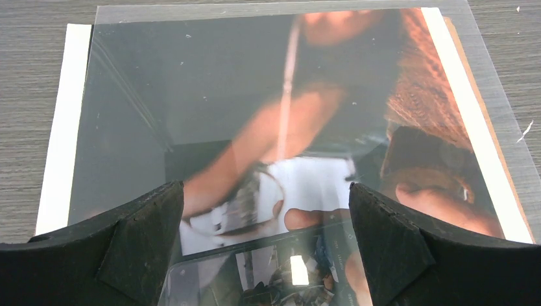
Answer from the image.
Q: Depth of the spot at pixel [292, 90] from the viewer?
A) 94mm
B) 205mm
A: B)
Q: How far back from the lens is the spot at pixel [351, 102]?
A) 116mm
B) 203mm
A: B)
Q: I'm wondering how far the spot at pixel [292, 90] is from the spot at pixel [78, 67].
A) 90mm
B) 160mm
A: B)
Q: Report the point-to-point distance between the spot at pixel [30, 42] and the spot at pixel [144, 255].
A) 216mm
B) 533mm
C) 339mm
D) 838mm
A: A)
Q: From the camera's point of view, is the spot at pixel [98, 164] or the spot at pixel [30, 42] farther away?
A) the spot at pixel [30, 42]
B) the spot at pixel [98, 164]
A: A)
